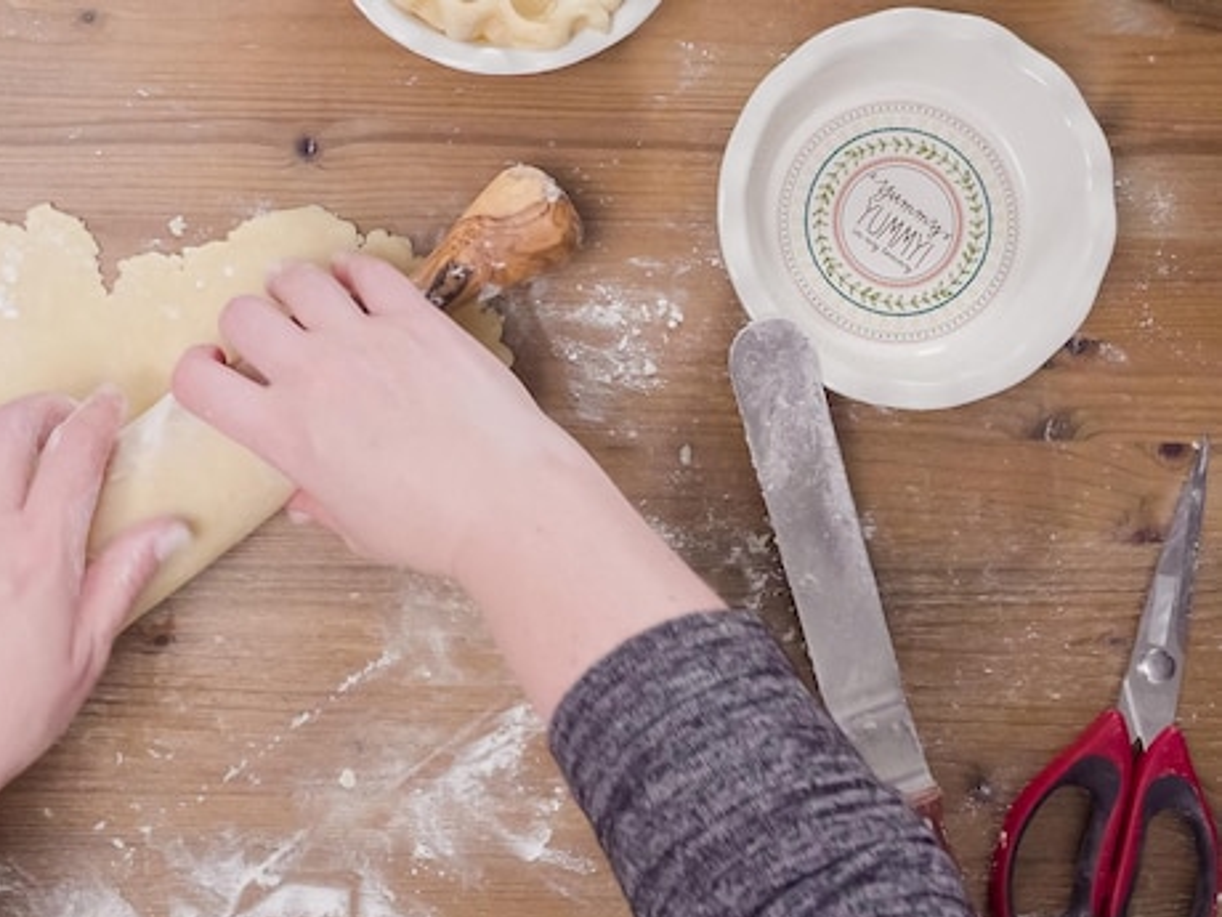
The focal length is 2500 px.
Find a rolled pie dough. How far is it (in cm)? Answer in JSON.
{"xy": [27, 349], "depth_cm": 88.2}
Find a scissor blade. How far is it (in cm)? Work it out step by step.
Location: (1167, 615)
Edges: (1143, 748), (1204, 439)
Span in pixels = √((1204 − 1143)² + (748 − 439)²) = 315 px
Real span ≈ 11.1 cm
Distance from the camera = focal length × real span ÷ span in pixels = 2500 × 11.1 ÷ 315 = 88.1 cm
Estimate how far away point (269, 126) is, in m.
0.889
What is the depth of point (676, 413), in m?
0.891
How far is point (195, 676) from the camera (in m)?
0.889
